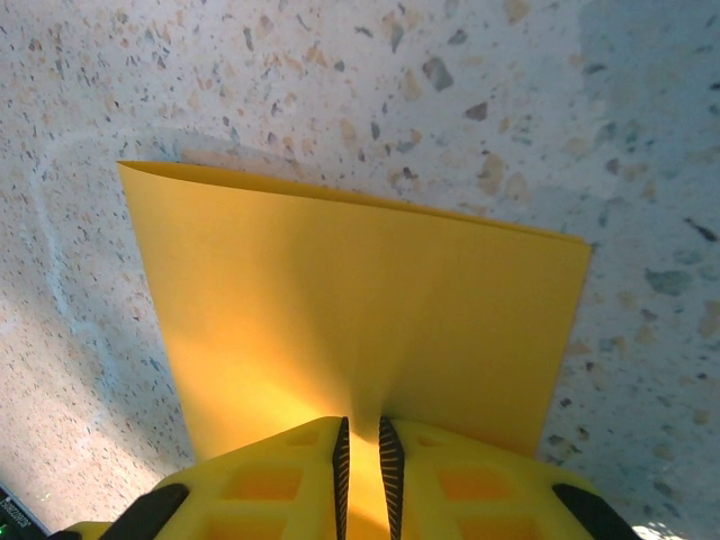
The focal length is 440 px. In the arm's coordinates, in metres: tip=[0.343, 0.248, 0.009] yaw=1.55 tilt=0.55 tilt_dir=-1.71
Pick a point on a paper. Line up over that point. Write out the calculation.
Paper: at (311, 303)
Where the gripper would land: (370, 434)
Gap right in the picture ≈ -0.012 m
Gap up in the picture ≈ 0.029 m
Picture right, in the arm's axes = (cos(yaw), sin(yaw)) = (cos(1.55), sin(1.55)) = (0.021, 1.000)
Picture up, in the arm's axes = (-sin(yaw), cos(yaw)) = (-1.000, 0.021)
Move = gap right * picture right + gap up * picture up = -0.012 * (0.021, 1.000) + 0.029 * (-1.000, 0.021) = (-0.029, -0.011) m
New position = tip + move = (0.343, 0.248) + (-0.029, -0.011) = (0.314, 0.237) m
Length of the move = sqrt((-0.029)^2 + (-0.011)^2) = 0.031 m
Lined up before the move (within 0.02 m)? 0.031 >= 0.02, so no
